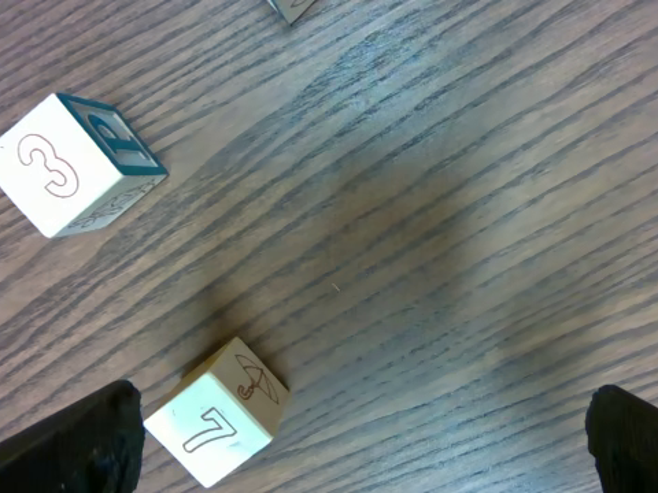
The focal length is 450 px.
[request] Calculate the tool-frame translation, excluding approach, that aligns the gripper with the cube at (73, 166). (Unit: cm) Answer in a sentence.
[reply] 8.4 centimetres to the left and 4.0 centimetres up should do it.
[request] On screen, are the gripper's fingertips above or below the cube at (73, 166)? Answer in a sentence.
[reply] In the image, the gripper's fingertips are below the cube at (73, 166).
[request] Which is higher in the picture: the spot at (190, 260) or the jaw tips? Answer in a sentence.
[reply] The spot at (190, 260) is higher in the picture.
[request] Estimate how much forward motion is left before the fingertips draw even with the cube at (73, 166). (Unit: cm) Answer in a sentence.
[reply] The cube at (73, 166) is 4.8 centimetres ahead.
